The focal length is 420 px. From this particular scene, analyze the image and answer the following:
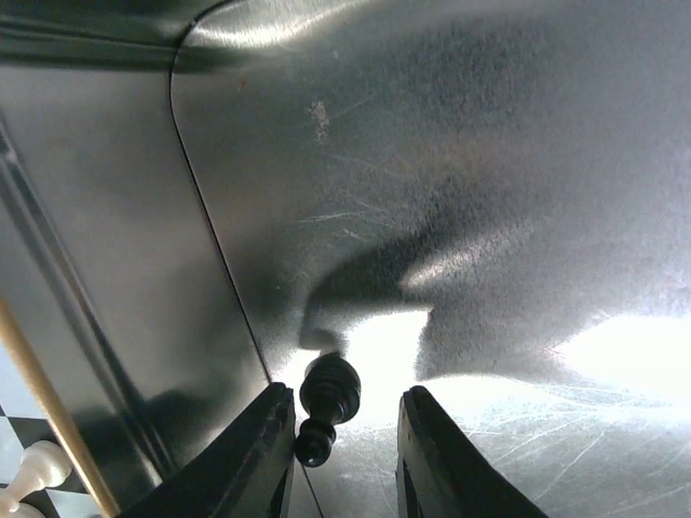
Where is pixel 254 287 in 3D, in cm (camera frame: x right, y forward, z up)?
(-2.3, 10.9, -0.8)

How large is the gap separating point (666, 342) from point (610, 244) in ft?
0.084

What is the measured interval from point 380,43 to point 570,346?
2.98 inches

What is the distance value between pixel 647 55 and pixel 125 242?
95 millimetres

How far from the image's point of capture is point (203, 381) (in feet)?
0.292

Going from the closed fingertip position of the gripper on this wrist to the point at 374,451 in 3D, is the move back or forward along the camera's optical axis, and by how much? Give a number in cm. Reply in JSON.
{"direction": "forward", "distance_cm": 2.5}

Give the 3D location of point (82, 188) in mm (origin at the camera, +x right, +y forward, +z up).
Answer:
(-42, 67, 11)

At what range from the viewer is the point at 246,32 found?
86 mm

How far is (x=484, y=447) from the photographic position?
0.109 m

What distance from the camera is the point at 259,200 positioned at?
100mm

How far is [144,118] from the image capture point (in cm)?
8.3

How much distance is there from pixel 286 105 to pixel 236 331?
0.055m

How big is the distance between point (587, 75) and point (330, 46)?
0.156ft

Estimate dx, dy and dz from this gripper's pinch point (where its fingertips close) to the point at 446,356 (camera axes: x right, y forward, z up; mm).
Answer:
(23, 7, 8)

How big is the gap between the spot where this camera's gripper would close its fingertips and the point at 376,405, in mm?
20

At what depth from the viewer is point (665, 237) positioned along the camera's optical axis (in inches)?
3.13

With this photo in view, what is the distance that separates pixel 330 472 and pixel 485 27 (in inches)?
4.84

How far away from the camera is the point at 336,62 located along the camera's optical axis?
84 mm

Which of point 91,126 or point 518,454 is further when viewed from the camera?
point 518,454

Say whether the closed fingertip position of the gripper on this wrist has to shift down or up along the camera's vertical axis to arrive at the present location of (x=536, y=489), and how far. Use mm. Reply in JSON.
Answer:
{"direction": "down", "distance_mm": 29}

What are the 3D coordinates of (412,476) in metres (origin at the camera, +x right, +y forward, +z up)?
(0.012, 0.076, -0.040)

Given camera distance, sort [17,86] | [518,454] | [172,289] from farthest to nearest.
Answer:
[518,454] → [172,289] → [17,86]

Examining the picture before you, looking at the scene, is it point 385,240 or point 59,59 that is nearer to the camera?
point 59,59

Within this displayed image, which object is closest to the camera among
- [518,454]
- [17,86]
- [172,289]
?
[17,86]

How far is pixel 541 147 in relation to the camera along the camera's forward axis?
8.0cm

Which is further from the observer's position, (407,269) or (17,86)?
(407,269)

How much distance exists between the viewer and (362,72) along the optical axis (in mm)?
83
